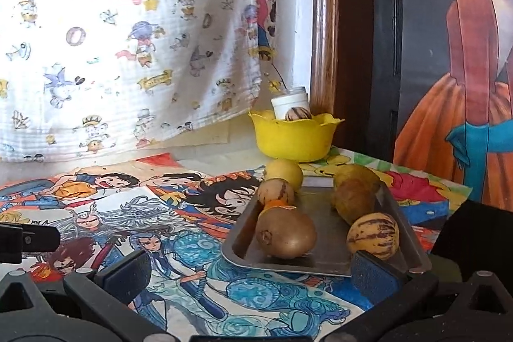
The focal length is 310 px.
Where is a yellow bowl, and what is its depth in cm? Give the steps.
Position in the image: (305, 140)
Edges: (256, 134), (332, 139)
Size in pixels = sqrt((332 - 256)^2 + (139 - 134)^2) = 76 px
Real size ≈ 16.6 cm
Depth = focal length * real size / size in pixels = 310 * 16.6 / 76 = 67.7 cm
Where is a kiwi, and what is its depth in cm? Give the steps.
Position in the image: (285, 233)
Edges: (255, 233), (316, 233)
Size in pixels = 316 - 255 = 61 px
Real size ≈ 5.8 cm
Depth = focal length * real size / size in pixels = 310 * 5.8 / 61 = 29.5 cm
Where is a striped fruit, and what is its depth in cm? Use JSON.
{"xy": [374, 233], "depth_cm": 26.4}
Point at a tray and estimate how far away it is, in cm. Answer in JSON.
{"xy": [330, 255], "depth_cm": 30.2}
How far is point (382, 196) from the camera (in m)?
0.435
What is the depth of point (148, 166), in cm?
58.8
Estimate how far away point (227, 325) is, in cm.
20.3
